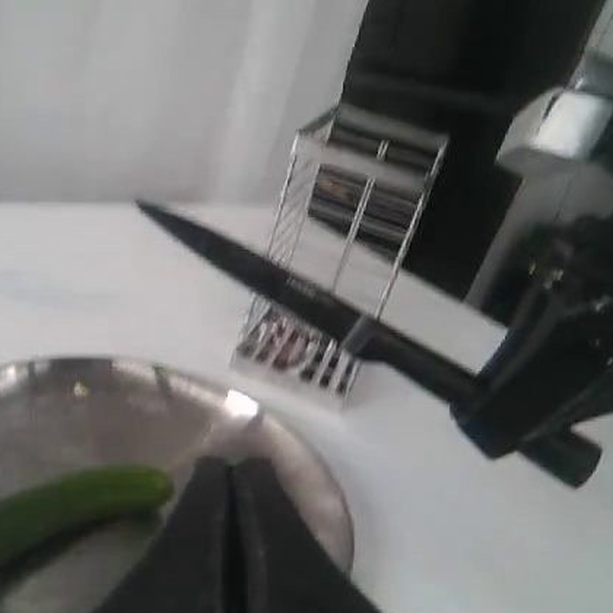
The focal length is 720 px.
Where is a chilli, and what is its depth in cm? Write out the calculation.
Pixel: (43, 515)
Edge pixels: (9, 494), (30, 552)
Span in pixels = sqrt((30 - 9)^2 + (552 - 494)^2) = 62 px
Physical span: about 3.2 cm
Distance = focal length * physical span / span in pixels = 720 * 3.2 / 62 = 37.2 cm
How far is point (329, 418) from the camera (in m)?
0.56
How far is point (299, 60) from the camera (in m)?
1.10
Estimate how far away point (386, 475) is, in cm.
50.4
